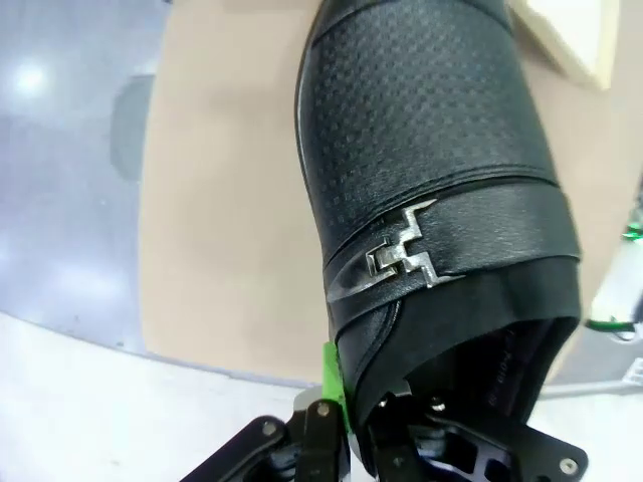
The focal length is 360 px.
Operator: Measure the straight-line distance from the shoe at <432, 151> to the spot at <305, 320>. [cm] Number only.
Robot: 32.2
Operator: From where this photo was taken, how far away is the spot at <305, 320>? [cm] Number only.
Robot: 40.2
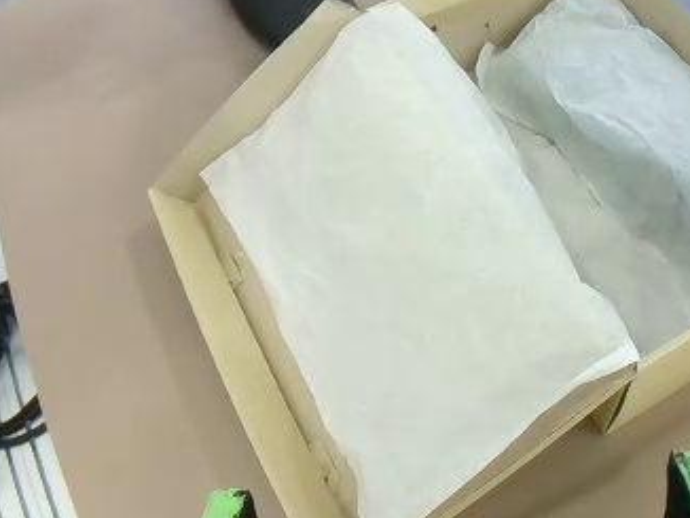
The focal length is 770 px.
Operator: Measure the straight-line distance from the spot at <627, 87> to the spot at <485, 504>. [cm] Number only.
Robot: 30.0
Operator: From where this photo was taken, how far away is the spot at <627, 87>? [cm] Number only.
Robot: 50.4
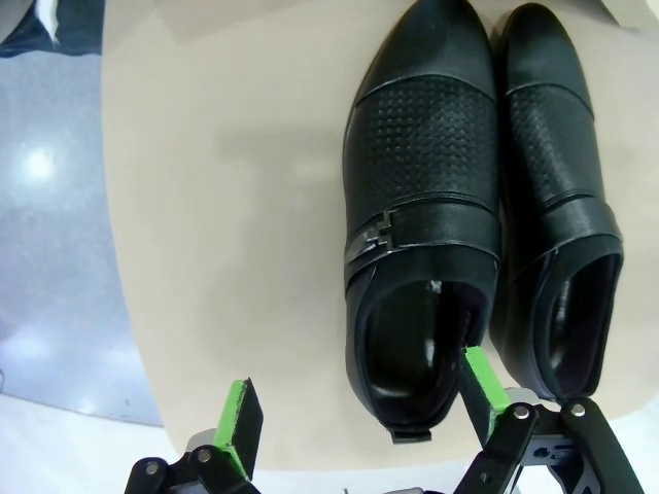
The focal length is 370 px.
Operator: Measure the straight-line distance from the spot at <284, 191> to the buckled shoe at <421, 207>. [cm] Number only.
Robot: 10.5
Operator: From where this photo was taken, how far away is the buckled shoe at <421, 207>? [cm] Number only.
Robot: 17.7
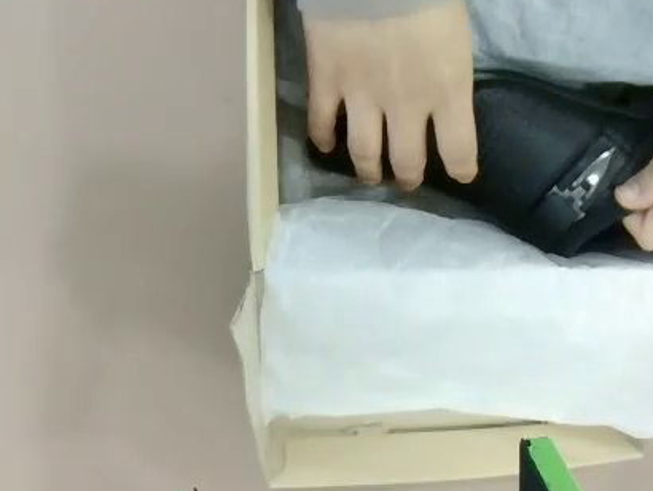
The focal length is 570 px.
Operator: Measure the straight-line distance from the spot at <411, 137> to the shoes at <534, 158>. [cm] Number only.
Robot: 6.9
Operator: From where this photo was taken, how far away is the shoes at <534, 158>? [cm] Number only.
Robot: 29.9
